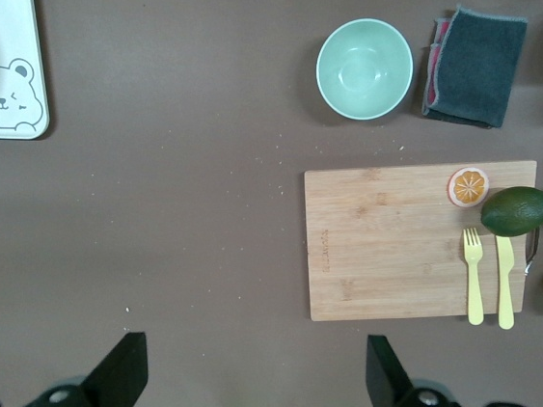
**Tell me the along-axis distance from the gripper's tips to the cutting board at pixel (384,226).
[A] 0.585 m [B] 0.385 m**
[B] 0.385 m

**left or right for the cutting board at pixel (384,226)
[A] left [B] right**
[B] right

